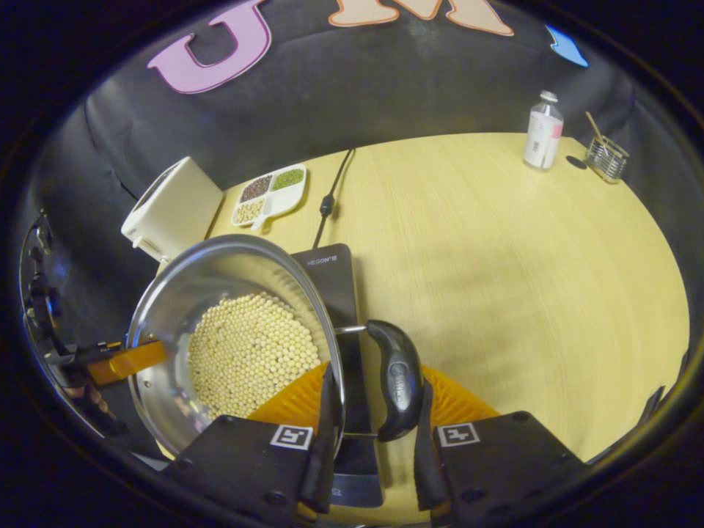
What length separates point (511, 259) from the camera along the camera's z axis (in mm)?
249

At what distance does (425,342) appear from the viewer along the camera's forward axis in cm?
22.9

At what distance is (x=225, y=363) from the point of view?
199mm

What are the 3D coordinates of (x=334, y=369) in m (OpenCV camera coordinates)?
(-0.011, 0.066, 0.118)

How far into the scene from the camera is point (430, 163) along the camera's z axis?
0.387 meters

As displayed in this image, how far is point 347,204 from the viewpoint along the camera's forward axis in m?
0.375

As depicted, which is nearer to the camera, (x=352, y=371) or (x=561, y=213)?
(x=352, y=371)

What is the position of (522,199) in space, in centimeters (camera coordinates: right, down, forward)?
(27.1, -12.2, 29.1)

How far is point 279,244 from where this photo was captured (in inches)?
14.25

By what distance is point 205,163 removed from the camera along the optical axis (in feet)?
1.363

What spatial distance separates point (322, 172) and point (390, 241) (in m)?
0.248

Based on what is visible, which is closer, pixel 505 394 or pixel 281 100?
pixel 505 394

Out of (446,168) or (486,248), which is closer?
(486,248)

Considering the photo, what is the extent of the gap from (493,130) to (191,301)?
2.272ft

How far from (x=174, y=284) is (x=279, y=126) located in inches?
15.43

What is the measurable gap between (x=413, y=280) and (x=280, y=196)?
0.954 feet

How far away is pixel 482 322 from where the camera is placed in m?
0.221
